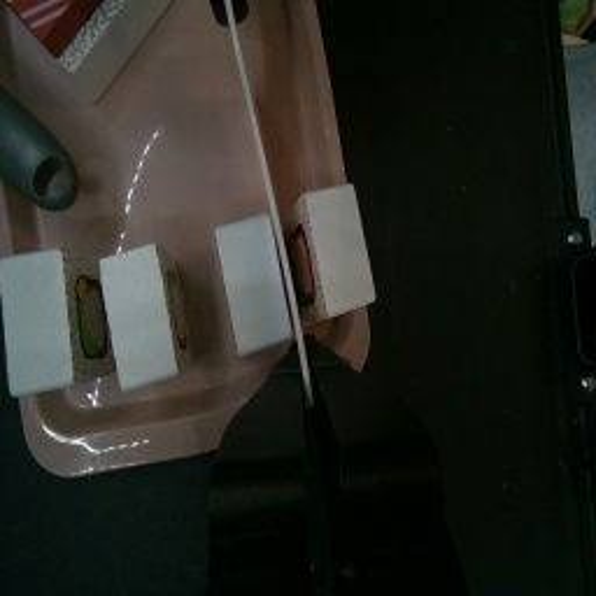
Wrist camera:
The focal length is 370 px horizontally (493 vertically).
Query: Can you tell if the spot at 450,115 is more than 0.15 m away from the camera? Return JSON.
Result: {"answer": true}
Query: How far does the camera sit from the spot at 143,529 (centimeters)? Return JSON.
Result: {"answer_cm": 17.0}
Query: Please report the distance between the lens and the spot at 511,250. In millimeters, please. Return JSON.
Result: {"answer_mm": 196}
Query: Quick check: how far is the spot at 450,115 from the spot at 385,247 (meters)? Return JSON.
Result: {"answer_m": 0.066}
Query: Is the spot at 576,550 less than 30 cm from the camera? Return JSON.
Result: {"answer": true}
